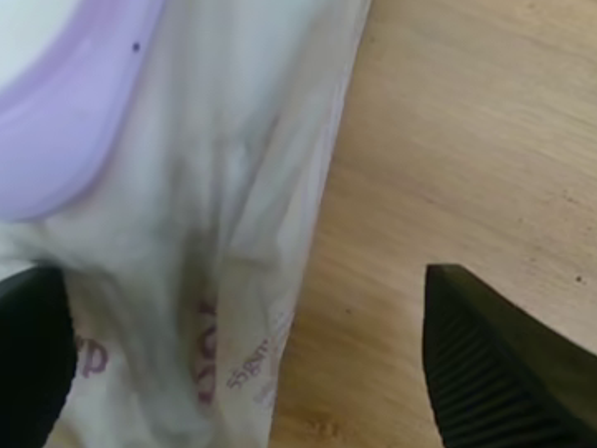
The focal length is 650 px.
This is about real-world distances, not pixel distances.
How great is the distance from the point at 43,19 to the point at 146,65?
1.9 cm

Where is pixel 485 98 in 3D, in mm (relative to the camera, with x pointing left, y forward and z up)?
(-48, 163, 33)

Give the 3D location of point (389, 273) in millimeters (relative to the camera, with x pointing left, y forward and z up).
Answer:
(-22, 154, -12)

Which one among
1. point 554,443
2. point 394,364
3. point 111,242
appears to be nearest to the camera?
point 554,443

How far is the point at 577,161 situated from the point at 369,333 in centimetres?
6.7

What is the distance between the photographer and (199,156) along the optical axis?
0.091m

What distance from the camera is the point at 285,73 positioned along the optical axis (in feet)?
0.317

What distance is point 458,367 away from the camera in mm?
100

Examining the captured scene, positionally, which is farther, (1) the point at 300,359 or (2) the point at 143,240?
(1) the point at 300,359

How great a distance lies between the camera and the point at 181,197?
0.090 meters

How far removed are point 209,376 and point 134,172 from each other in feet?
0.117

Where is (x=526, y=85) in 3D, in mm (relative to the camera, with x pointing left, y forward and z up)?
(-59, 163, 36)

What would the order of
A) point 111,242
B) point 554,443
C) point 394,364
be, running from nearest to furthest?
point 554,443, point 111,242, point 394,364

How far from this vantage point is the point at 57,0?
3.70 inches

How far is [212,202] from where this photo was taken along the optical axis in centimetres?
9.3

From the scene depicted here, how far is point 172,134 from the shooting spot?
0.289ft

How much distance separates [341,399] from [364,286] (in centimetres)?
2.6

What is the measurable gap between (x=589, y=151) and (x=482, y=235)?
0.116ft

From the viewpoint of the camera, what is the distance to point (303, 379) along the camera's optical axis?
0.491 ft

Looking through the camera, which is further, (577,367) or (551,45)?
(551,45)

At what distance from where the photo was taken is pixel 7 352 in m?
0.087

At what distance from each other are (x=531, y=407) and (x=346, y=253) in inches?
3.43
